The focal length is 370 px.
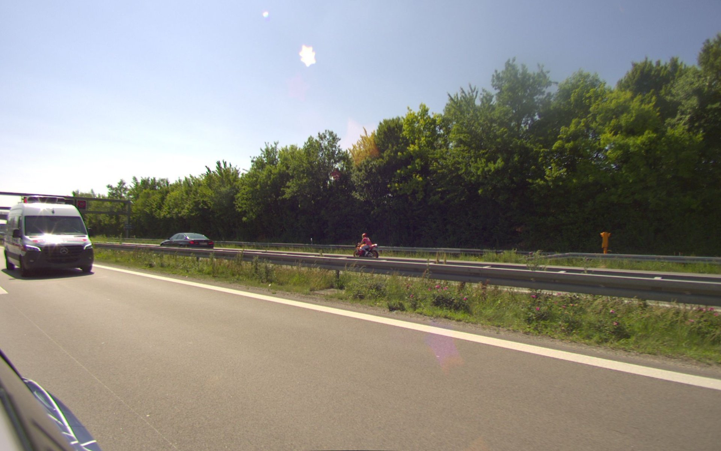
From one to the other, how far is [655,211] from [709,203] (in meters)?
2.44

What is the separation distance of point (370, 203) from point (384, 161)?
21.6ft

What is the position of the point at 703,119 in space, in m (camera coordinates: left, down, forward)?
(-21.26, -6.20, 22.86)

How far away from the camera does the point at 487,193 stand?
2776 cm

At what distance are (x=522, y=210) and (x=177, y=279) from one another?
83.5 ft

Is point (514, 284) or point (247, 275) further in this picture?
point (247, 275)

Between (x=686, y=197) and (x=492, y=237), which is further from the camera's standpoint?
(x=492, y=237)

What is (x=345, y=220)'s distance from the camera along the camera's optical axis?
1548 inches

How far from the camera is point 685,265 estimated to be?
20128 millimetres

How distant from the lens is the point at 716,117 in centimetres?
2245

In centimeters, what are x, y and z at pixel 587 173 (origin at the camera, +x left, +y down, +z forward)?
(-1554, -326, 2500)

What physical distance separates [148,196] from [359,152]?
2127 inches

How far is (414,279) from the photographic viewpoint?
25.3 ft

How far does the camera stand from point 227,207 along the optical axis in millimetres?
52658

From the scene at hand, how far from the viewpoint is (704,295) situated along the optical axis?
16.3 feet

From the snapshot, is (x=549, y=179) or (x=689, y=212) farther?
(x=549, y=179)

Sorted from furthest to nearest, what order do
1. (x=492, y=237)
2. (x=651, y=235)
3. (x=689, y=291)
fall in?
(x=492, y=237), (x=651, y=235), (x=689, y=291)

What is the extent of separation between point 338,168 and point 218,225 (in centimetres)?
2402

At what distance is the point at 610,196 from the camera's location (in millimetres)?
24045

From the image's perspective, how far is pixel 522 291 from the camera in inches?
279

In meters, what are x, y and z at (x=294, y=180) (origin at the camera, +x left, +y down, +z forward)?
(6.55, -4.68, 41.05)

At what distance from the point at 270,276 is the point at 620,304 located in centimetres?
793

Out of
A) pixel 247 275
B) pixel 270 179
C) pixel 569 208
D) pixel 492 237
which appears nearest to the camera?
pixel 247 275
